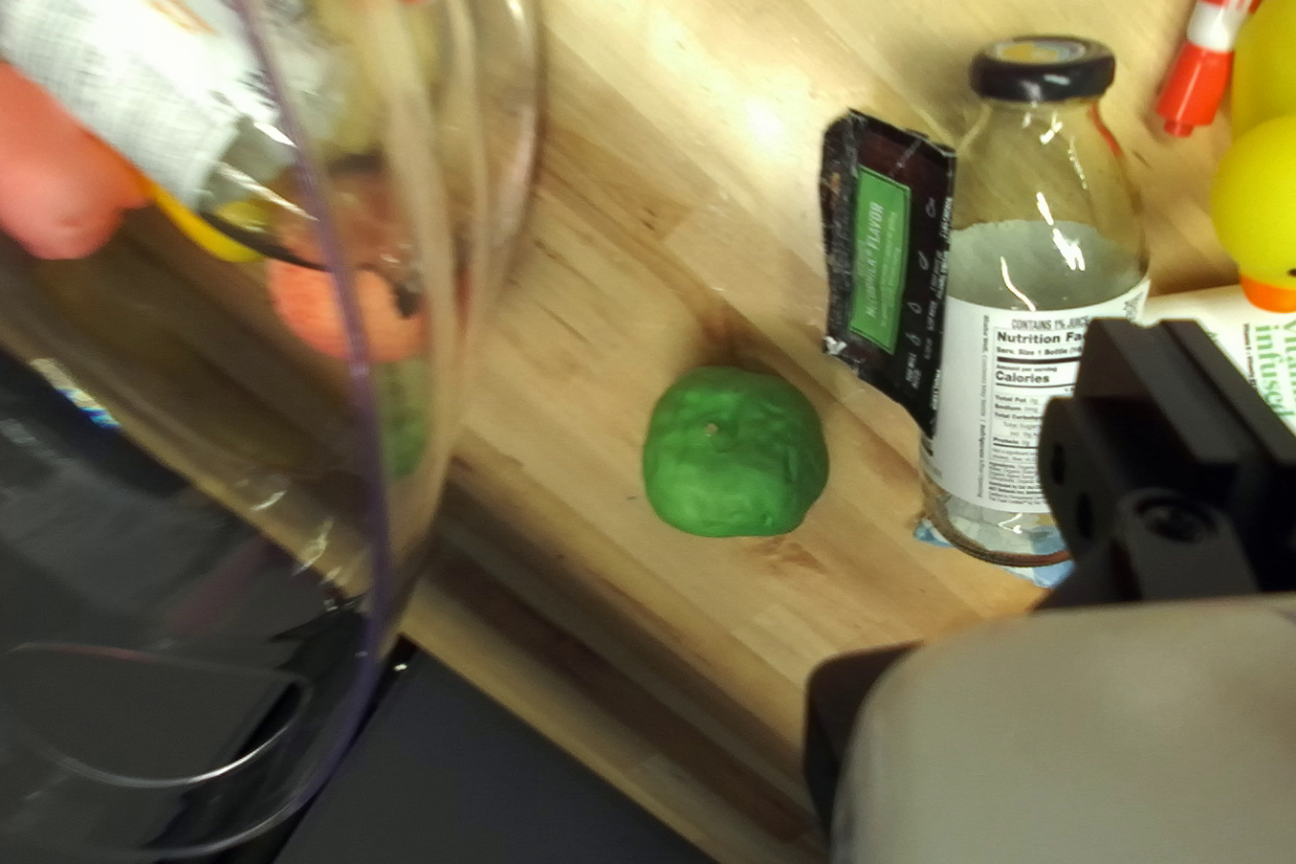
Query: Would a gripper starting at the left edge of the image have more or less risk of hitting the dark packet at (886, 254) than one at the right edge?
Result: less
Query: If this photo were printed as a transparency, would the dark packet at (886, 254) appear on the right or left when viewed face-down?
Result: left
